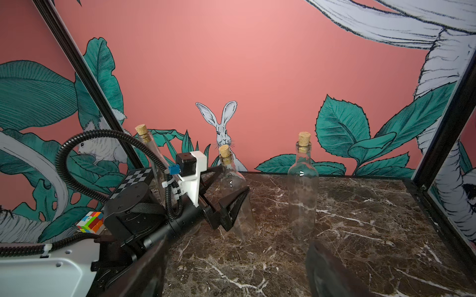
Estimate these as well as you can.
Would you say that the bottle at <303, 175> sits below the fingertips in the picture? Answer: No.
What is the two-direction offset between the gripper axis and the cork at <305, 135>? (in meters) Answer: In the end effector's frame, pointing the fingers straight at the cork at <305, 135> calls for a shift of 0.133 meters to the right and 0.030 meters down.
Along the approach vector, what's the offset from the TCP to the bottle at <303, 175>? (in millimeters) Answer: 236 millimeters or so.
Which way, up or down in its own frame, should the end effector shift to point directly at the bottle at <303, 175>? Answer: For pointing at the bottle at <303, 175>, the required vertical shift in the gripper's own frame is down.
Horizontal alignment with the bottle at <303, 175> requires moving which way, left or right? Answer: Right!
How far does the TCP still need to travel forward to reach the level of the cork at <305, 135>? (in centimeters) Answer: 24.5 centimeters.
